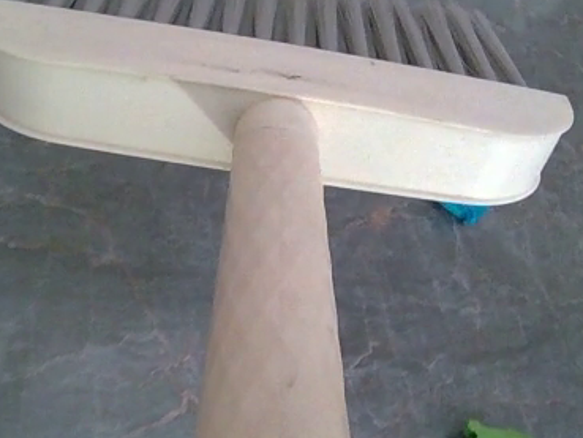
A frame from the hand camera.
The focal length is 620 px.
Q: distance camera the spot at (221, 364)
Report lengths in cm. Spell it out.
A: Nine centimetres
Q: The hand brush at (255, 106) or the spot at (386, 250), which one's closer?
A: The hand brush at (255, 106)
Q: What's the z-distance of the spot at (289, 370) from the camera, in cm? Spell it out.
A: Nine centimetres
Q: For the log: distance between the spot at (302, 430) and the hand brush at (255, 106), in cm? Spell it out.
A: Nine centimetres
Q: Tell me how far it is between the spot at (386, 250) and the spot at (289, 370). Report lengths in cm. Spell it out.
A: Twenty-six centimetres
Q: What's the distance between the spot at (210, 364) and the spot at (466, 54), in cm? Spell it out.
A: Fourteen centimetres
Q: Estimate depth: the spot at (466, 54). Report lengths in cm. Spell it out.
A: Nineteen centimetres
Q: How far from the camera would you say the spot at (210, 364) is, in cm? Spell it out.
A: Nine centimetres
